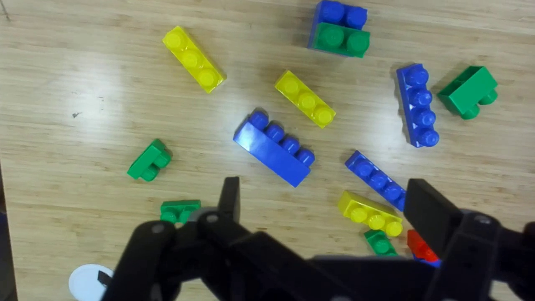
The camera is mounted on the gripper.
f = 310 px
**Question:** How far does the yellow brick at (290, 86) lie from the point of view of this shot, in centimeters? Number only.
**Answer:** 41.6

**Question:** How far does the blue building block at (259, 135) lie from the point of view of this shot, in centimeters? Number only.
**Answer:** 46.3

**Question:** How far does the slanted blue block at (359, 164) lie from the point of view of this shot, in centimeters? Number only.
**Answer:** 47.5

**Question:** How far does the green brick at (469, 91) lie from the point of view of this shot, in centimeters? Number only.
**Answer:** 44.7

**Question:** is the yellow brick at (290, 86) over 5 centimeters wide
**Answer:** No

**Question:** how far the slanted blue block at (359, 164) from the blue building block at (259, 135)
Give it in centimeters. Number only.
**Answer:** 16.2

